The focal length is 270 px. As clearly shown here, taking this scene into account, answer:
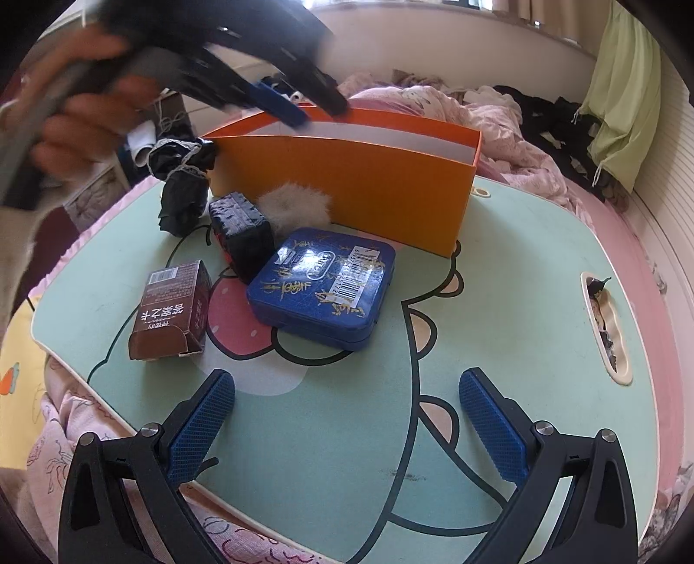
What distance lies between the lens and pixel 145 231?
0.686 feet

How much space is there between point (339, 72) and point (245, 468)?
1578 mm

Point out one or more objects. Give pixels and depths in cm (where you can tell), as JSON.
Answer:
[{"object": "grey pompom", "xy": [295, 208], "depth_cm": 16.7}, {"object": "slot handle", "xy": [609, 319]}, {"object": "brown carton", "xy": [171, 310], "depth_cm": 11.7}, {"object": "box", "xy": [347, 182], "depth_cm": 16.5}, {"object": "black packet", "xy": [241, 232], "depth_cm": 13.4}, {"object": "green cloth", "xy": [620, 100]}]

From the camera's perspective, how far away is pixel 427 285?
0.155 metres

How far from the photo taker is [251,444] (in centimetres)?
9.5

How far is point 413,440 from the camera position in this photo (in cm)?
9.6

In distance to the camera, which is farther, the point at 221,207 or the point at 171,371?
the point at 221,207

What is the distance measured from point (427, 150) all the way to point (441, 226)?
0.448 feet

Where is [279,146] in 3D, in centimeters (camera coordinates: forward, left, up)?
(16.9, 4.8, 10.6)

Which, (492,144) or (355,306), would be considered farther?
(492,144)

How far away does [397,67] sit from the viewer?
3.111 feet

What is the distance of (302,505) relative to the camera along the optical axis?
0.256ft

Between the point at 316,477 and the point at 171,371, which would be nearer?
the point at 316,477

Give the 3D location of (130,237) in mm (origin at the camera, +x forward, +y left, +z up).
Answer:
(207, 224, 57)

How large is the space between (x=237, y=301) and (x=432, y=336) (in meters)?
0.110

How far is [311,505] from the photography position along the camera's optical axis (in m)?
0.078

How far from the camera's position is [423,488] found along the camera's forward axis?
0.081 metres

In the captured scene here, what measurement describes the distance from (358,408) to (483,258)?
0.452 feet
